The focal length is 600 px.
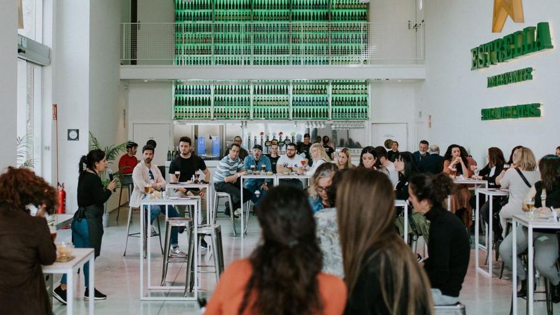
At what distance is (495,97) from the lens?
9484 mm

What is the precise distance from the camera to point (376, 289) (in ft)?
7.00

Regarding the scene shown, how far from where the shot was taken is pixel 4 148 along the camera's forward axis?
238 inches

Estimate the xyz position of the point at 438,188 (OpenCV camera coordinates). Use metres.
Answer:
(0.94, 0.18, 3.59)

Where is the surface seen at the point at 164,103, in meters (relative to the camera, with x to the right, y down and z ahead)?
(-2.72, -1.27, 14.21)

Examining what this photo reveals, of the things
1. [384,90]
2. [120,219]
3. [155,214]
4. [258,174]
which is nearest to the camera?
[155,214]

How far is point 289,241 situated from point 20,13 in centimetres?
781

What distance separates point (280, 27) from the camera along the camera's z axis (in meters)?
14.3

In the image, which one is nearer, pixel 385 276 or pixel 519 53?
pixel 385 276

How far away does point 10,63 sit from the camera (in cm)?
625

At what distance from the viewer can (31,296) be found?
318 cm

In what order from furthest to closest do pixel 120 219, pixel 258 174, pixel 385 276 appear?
pixel 120 219, pixel 258 174, pixel 385 276

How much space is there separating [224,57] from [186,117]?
1.66 meters

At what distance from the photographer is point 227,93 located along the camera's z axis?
14.1 meters

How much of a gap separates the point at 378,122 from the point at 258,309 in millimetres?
12842

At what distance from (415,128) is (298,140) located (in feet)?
9.14

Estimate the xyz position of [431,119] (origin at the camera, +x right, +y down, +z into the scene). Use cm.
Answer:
(323, -81, 1287)

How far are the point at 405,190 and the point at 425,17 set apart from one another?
7.84 metres

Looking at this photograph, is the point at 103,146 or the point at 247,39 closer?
the point at 103,146

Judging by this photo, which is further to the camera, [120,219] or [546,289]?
[120,219]

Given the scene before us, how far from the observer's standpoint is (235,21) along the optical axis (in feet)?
46.9

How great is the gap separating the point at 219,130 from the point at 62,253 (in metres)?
10.8

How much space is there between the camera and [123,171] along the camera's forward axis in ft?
35.7
